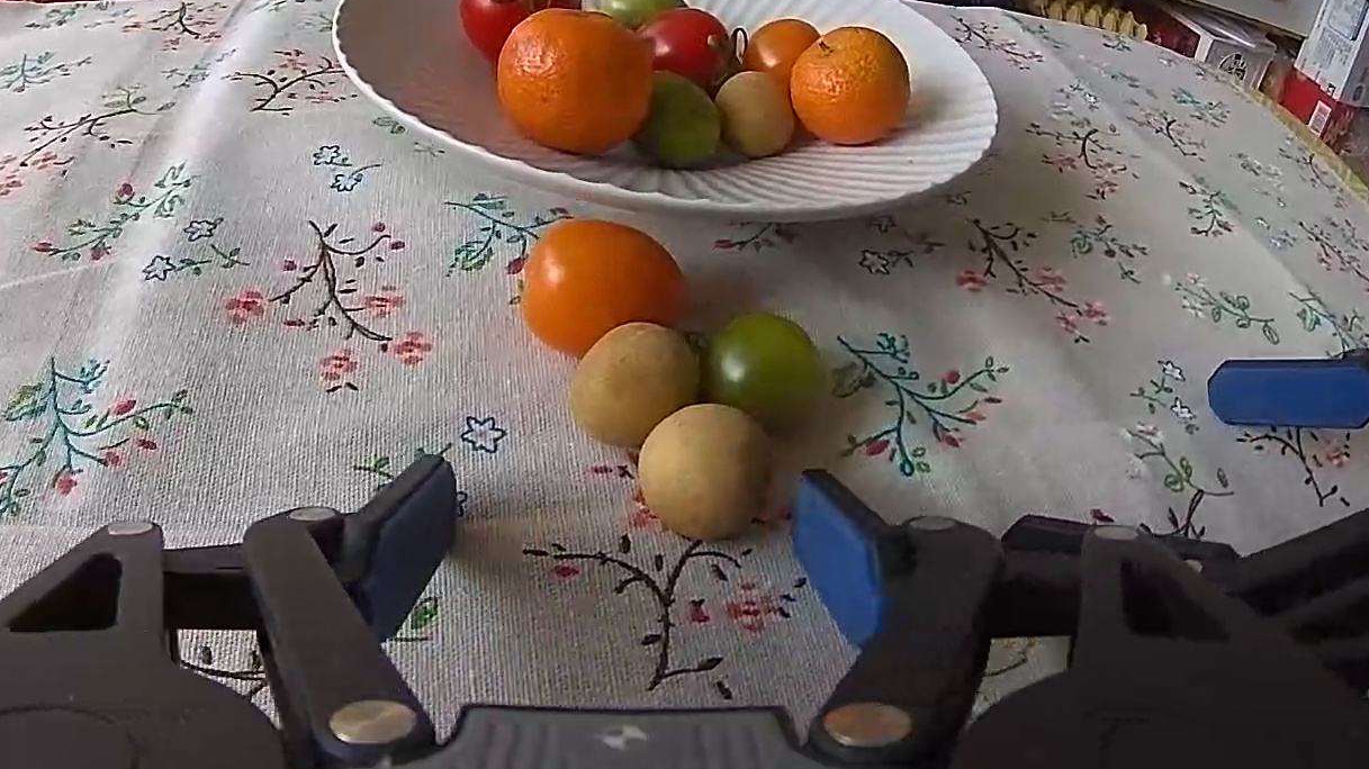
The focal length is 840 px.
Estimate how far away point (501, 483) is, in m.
0.165
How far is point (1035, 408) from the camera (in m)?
0.192
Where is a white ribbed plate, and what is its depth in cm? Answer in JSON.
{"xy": [401, 43], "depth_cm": 24.4}
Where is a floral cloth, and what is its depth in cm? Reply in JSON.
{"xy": [107, 261], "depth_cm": 20.2}
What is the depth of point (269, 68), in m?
0.283
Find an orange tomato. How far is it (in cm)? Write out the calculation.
Position in the image: (594, 276)
Endpoints: (520, 305), (672, 256)
Apparent size = √((672 − 520)² + (305 − 256)²) = 160 px
Actual size ≈ 3.6 cm
Distance = focal length × actual size ÷ apparent size = 840 × 3.6 ÷ 160 = 18.9 cm
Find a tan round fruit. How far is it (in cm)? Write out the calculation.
Position in the image: (638, 372)
Endpoints: (579, 425), (684, 339)
Apparent size = √((684 − 579)² + (425 − 339)²) = 136 px
Actual size ≈ 2.8 cm
Distance = focal length × actual size ÷ apparent size = 840 × 2.8 ÷ 136 = 17.3 cm
